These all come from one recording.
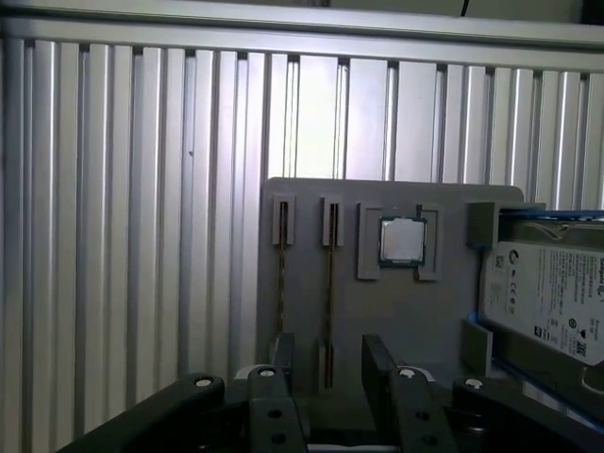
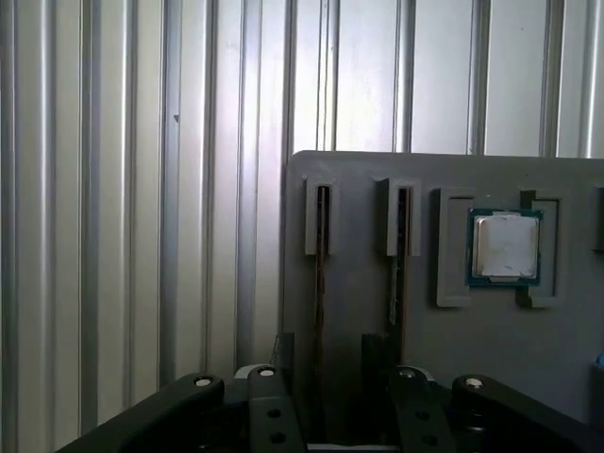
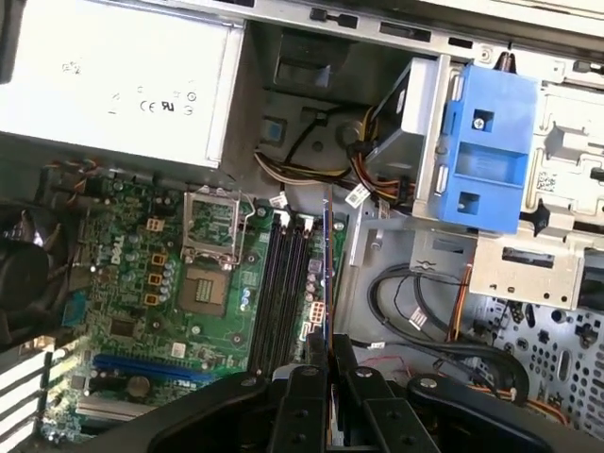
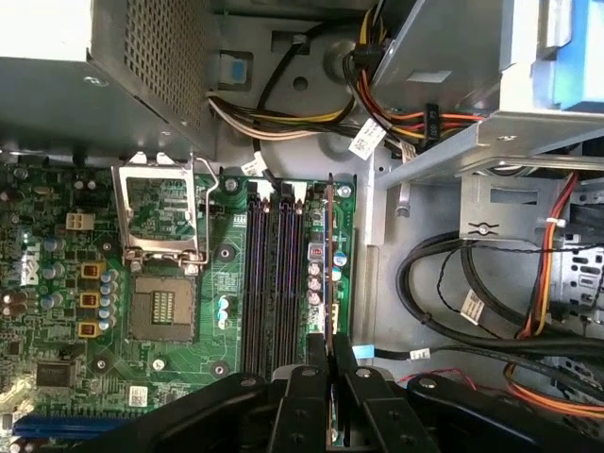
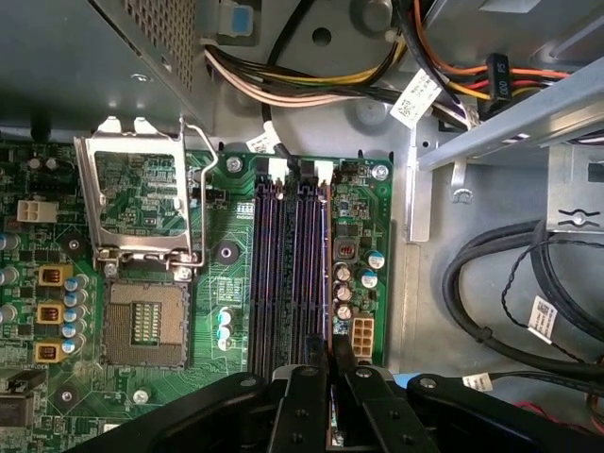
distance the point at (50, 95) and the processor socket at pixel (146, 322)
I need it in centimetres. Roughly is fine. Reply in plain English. Straight line: 11 cm.
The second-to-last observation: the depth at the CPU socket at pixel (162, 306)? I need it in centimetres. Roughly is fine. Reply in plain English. Its depth is about 24 cm.
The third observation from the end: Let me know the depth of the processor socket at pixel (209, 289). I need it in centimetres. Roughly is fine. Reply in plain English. 34 cm.
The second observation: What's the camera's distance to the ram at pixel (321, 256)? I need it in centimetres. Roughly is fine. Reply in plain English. Roughly 17 cm from the viewpoint.
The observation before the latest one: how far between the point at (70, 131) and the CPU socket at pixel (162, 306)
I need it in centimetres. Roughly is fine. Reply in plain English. Roughly 11 cm.
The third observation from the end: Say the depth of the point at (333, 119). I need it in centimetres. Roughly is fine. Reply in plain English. About 35 cm from the camera.
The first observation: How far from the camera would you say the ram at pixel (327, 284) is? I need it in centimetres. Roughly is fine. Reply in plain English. The camera is 29 cm from the ram at pixel (327, 284).
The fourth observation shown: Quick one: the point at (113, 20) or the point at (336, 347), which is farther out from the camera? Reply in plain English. The point at (336, 347) lies farther out.
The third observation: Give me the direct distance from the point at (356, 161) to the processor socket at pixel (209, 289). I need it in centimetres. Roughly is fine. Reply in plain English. It comes to 17 cm.
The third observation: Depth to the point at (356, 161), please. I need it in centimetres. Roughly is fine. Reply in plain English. The camera is 30 cm from the point at (356, 161).
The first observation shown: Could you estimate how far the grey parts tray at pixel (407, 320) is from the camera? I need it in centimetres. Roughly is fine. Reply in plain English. Roughly 29 cm from the viewpoint.
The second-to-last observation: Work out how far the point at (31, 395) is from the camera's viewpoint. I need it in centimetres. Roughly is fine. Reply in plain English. Approximately 24 cm.
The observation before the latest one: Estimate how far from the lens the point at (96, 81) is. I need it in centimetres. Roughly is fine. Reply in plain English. Estimated at 11 cm.
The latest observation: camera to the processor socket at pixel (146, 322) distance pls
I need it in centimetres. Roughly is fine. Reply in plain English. Roughly 18 cm from the viewpoint.
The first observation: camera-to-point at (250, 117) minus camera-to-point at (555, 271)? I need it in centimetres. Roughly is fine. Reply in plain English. Estimated 8 cm.
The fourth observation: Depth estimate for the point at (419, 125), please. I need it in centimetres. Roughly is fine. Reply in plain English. 22 cm or so.
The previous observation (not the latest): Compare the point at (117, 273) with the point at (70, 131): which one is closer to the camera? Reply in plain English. The point at (70, 131) is nearer.
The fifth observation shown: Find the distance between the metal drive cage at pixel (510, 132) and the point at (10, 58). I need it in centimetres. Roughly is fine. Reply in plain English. Around 15 cm, point to point.
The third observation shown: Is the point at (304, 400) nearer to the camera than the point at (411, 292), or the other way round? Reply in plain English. The nearer one is the point at (304, 400).
